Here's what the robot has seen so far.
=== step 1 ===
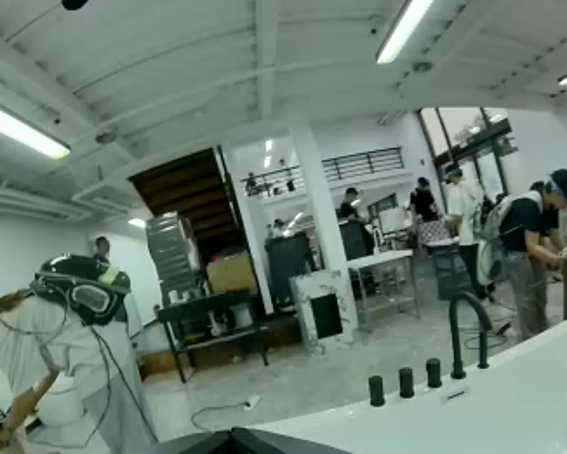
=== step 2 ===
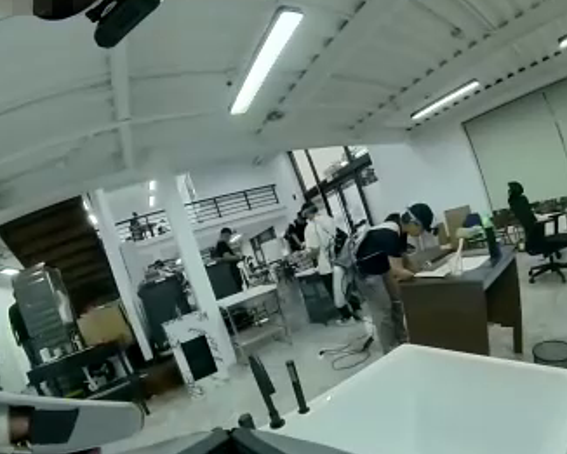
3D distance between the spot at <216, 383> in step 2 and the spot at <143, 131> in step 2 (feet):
8.9
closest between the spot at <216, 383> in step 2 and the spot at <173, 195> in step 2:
spot at <216, 383> in step 2
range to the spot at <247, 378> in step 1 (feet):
7.1
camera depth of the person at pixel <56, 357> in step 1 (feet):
2.4
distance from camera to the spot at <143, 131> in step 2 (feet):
8.2
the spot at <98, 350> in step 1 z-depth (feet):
2.6
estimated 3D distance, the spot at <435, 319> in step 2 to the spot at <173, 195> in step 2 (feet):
9.1
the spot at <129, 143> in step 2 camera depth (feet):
7.8
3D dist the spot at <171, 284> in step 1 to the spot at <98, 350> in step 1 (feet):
6.9
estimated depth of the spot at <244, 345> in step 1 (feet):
8.9
